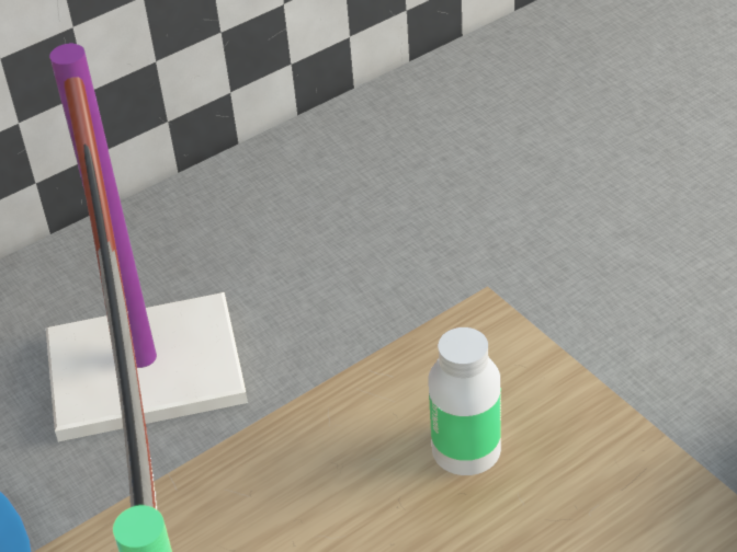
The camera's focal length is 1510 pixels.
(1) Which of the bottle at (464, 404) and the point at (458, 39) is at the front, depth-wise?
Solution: The bottle at (464, 404)
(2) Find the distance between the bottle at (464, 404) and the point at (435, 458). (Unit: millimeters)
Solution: 69 mm
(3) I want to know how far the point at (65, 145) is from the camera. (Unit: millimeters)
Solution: 1132 mm
